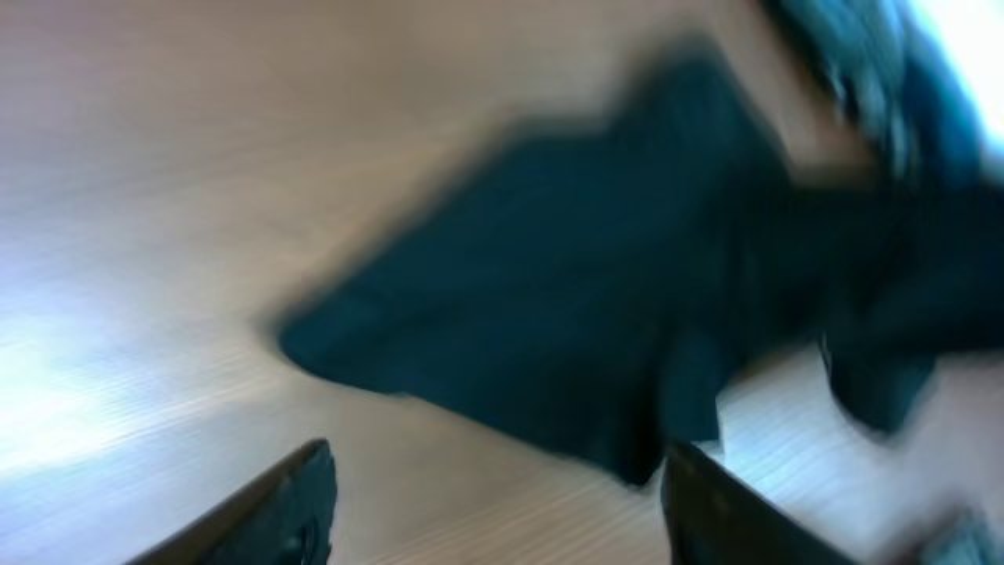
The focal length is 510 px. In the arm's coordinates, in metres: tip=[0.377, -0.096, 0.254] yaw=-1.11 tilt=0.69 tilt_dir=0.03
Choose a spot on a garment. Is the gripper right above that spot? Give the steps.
Garment: pixel (629, 259)
Going straight down, the gripper lands at: (371, 391)
Gap right in the image: about 0.206 m
Gap up in the image: about 0.105 m
Image right, in the arm's axes = (cos(yaw), sin(yaw)) = (cos(-1.11), sin(-1.11)) = (0.445, -0.896)
Image up, in the arm's axes = (-sin(yaw), cos(yaw)) = (0.896, 0.445)
Move = gap right * image right + gap up * image up = 0.206 * (0.445, -0.896) + 0.105 * (0.896, 0.445) = (0.186, -0.138) m
Goal = tip + move = (0.377, -0.096) + (0.186, -0.138) = (0.563, -0.234) m
Length of the move = sqrt(0.186^2 + (-0.138)^2) = 0.232 m
Lined up (within 0.02 m)? 0.232 >= 0.02, so no
